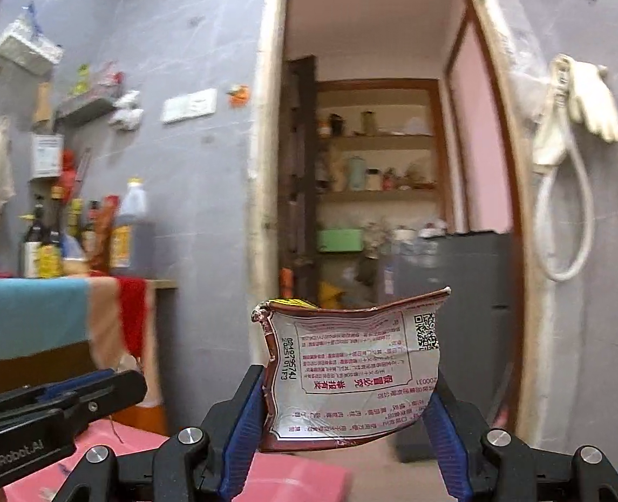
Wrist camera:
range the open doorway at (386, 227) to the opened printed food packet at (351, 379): 76.5in.
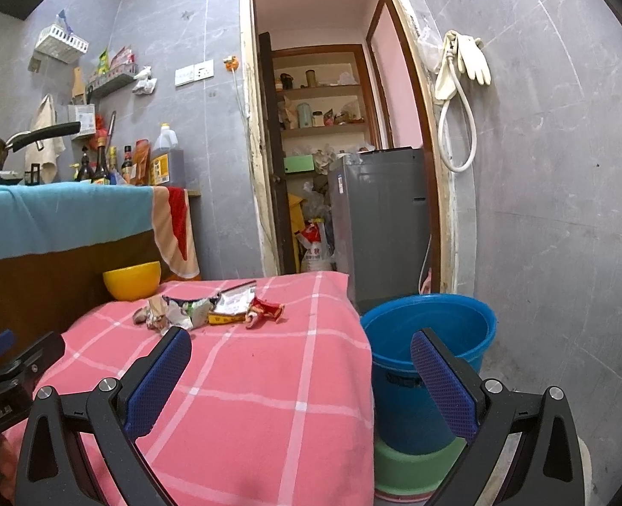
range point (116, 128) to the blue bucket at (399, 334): 51.1in.
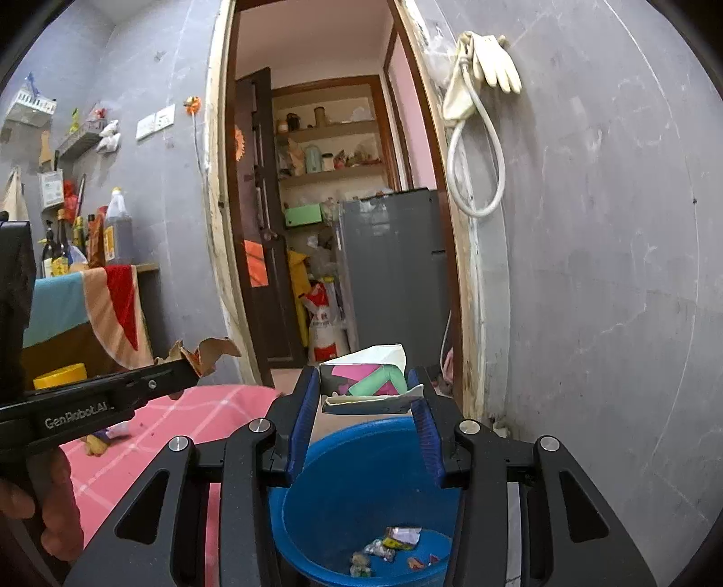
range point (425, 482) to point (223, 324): 26.2in.
